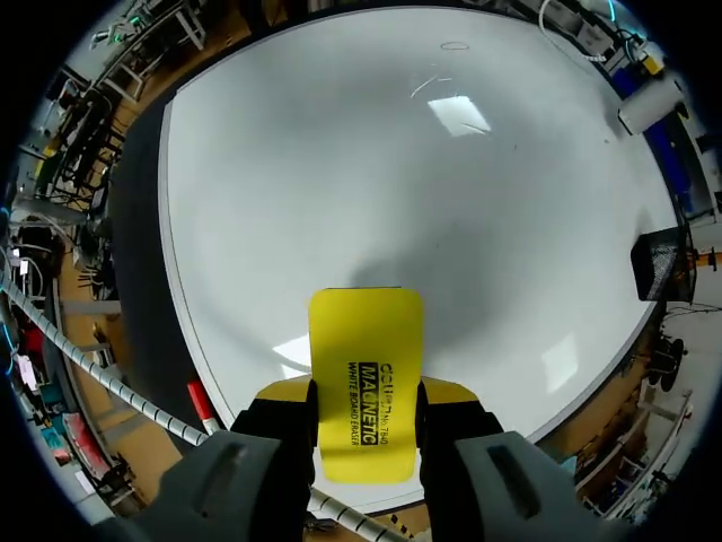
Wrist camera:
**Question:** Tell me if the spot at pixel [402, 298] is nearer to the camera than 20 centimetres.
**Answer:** Yes.

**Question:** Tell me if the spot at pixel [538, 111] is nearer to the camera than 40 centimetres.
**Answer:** Yes.

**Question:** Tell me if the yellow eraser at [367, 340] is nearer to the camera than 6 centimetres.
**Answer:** No.

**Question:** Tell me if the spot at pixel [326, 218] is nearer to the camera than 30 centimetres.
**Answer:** Yes.

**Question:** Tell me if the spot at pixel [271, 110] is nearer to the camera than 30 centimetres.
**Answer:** Yes.

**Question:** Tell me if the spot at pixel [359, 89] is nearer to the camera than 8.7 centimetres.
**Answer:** No.

